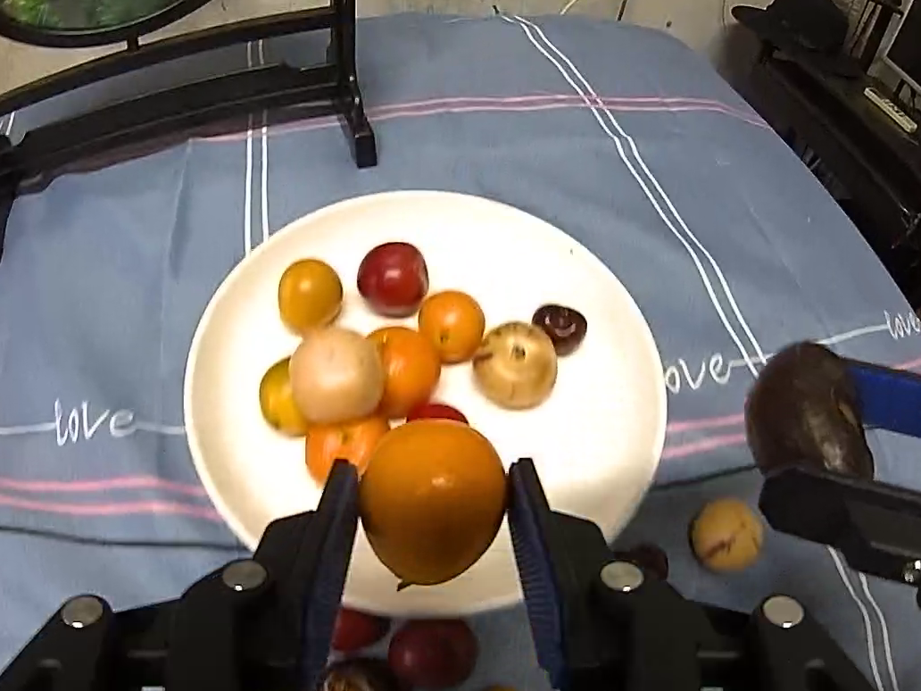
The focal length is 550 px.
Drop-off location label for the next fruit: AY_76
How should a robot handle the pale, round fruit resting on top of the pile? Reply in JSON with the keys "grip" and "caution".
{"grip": "close the jaws gently around its sides", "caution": "lift it slowly so the fruit beneath does not roll"}
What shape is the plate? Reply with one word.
Round
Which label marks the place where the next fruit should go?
The next fruit should go to the location labelled AY_76.
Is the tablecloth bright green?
No, it's blue.
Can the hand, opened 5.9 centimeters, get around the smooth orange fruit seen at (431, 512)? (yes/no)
Yes.
